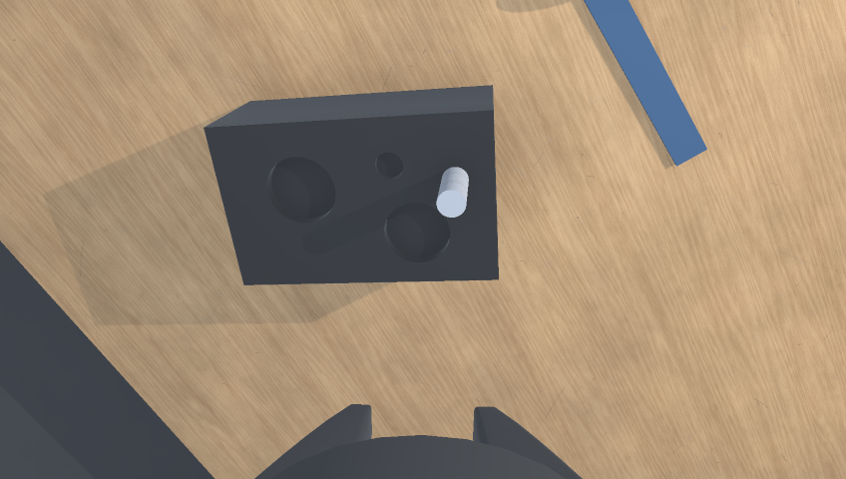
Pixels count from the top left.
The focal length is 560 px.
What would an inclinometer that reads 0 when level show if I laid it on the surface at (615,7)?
about 0°
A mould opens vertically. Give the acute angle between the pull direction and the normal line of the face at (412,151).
about 0°
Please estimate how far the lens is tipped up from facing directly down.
about 27°
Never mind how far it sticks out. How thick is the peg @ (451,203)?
about 1.4 cm
